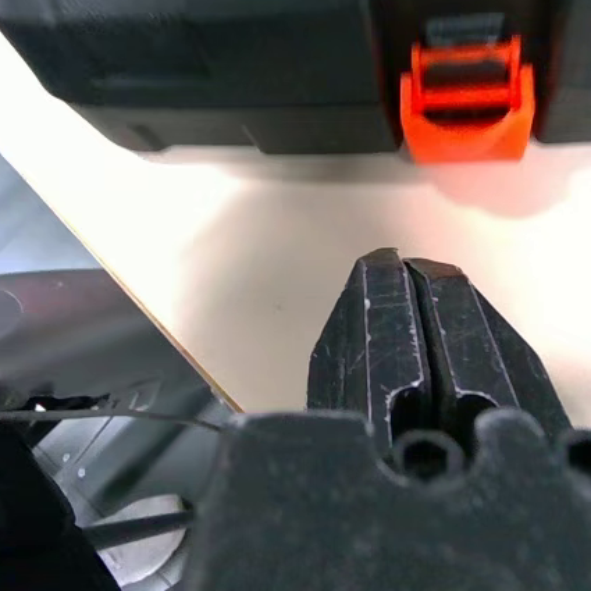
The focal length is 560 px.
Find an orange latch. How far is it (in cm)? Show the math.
Location: (456, 121)
Edges: (401, 103), (533, 97)
Size in pixels = √((533 - 401)² + (103 - 97)²) = 132 px
Real size ≈ 2.8 cm
Distance from the camera = focal length × real size / size in pixels = 560 × 2.8 / 132 = 11.9 cm
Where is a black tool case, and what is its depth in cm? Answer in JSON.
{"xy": [264, 35], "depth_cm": 11.5}
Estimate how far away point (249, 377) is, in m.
0.15
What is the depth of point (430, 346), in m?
0.07
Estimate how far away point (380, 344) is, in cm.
6.6
